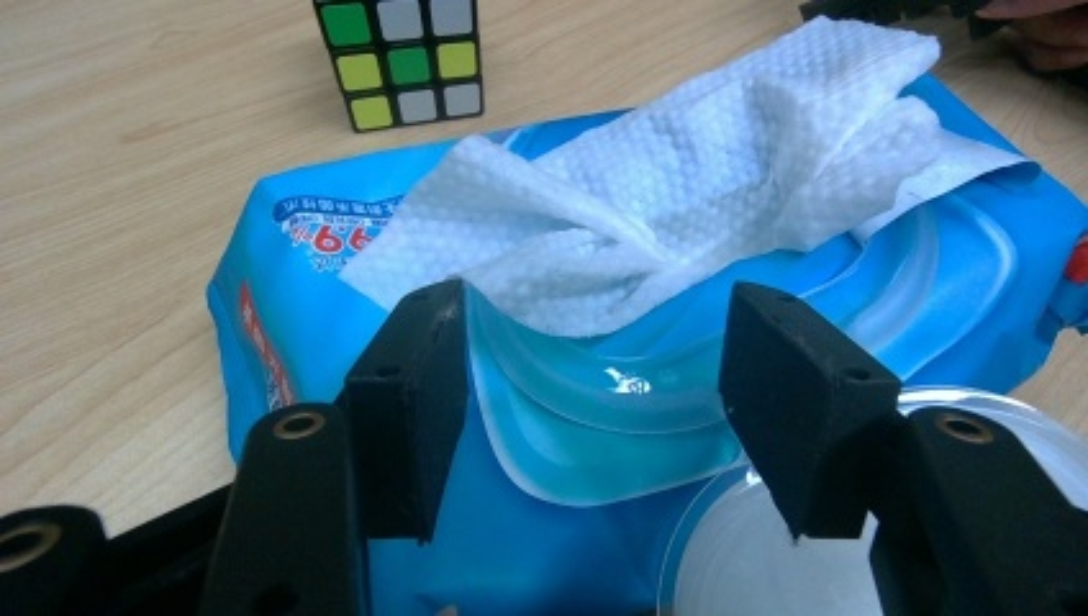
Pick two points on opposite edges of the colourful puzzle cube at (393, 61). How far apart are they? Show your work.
Actual span ≈ 5.5 cm
Edges: (333, 66), (479, 56)
Apparent span = √((479 − 333)² + (66 − 56)²) = 146 px
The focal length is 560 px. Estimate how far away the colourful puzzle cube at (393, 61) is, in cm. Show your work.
Depth = focal length × actual span ÷ apparent span = 560 × 5.5 ÷ 146 = 21.1 cm
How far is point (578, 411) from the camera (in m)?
0.109
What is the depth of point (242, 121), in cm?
23.4
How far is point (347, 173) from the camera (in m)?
0.141
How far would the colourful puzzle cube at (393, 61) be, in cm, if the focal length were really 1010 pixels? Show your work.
Depth = focal length × actual span ÷ apparent span = 1010 × 5.5 ÷ 146 = 38.0 cm
